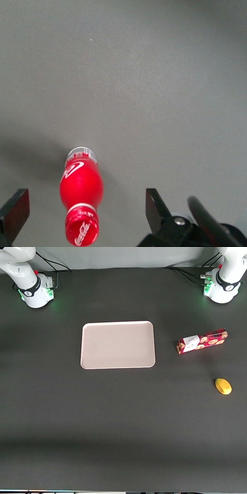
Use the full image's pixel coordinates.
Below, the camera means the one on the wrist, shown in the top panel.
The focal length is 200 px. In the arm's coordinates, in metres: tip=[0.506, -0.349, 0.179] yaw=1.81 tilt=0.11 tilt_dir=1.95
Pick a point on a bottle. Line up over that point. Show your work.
Bottle: pixel (80, 186)
Spot straight below the gripper: (82, 164)
Error right in the picture ≈ -0.003 m
Error up in the picture ≈ -0.013 m
Picture right, in the arm's axes = (cos(yaw), sin(yaw)) = (cos(1.81), sin(1.81)) = (-0.237, 0.972)
Picture up, in the arm's axes = (-sin(yaw), cos(yaw)) = (-0.972, -0.237)
Move = error right × picture right + error up × picture up = -0.003 × (-0.237, 0.972) + (-0.013) × (-0.972, -0.237) = (0.013, 0.000) m
Goal = tip + move = (0.506, -0.349) + (0.013, 0.000) = (0.519, -0.349) m
Length of the move = √(0.013² + 0.000²) = 0.013 m
Already lined up (within 0.02 m)? 0.013 < 0.02, so yes
